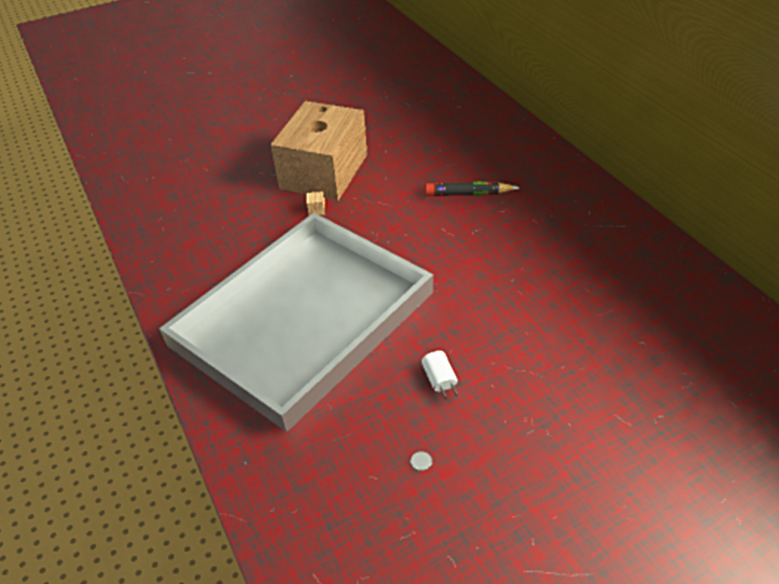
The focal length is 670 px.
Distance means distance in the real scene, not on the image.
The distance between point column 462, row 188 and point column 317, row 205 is 20 cm.
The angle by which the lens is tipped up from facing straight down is 45°.
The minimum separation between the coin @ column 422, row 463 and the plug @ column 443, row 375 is 7 cm.
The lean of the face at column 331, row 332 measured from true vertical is 90°.
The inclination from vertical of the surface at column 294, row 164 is 0°.
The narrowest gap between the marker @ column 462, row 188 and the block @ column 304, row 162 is 11 cm.
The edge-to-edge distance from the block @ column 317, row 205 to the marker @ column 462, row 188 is 14 cm.
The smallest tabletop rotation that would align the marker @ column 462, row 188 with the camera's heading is 87°.
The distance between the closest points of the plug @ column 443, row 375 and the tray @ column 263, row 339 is 6 cm.
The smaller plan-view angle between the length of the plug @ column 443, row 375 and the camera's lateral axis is 72°.
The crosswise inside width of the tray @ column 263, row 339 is 18 cm.
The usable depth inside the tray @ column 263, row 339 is 2 cm.
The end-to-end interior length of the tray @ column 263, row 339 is 24 cm.
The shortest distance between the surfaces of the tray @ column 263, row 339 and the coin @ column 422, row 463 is 12 cm.
